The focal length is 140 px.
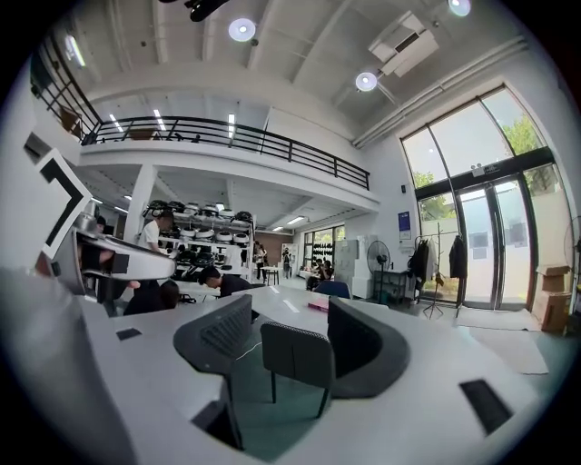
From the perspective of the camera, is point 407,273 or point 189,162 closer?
point 189,162

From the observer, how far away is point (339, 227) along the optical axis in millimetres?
5335

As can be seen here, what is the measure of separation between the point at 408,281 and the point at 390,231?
53.61 inches

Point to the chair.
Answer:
(295,356)

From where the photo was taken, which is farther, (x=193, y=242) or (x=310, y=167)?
(x=310, y=167)

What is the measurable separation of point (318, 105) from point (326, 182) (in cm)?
300.1

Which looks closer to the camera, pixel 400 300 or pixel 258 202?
pixel 400 300

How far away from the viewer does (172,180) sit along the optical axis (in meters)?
2.77

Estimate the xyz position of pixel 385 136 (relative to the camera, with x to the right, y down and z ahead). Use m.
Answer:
(3.046, -3.016, 3.374)

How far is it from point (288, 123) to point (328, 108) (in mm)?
1793

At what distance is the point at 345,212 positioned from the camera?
465.8 cm

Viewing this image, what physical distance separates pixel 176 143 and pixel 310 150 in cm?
298.3

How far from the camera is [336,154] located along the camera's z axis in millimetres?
3662

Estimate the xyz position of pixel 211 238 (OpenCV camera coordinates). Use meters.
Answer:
(-1.390, 0.140, 2.235)

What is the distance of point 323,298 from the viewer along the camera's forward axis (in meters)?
1.04

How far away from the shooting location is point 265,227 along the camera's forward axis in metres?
5.84

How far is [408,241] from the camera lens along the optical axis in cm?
276.1

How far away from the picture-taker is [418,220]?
8.690 feet
